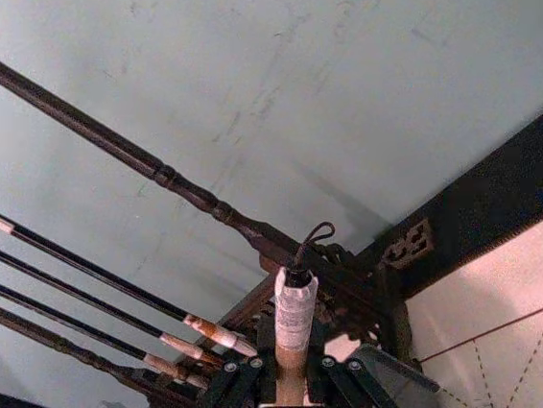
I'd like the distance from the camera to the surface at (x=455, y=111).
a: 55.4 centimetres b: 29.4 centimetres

b

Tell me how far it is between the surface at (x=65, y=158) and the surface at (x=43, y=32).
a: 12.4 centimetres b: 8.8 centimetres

a

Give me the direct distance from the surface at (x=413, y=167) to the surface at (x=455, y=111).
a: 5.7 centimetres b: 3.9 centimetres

a

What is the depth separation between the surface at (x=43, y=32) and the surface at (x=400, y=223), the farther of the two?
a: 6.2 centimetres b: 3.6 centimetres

a

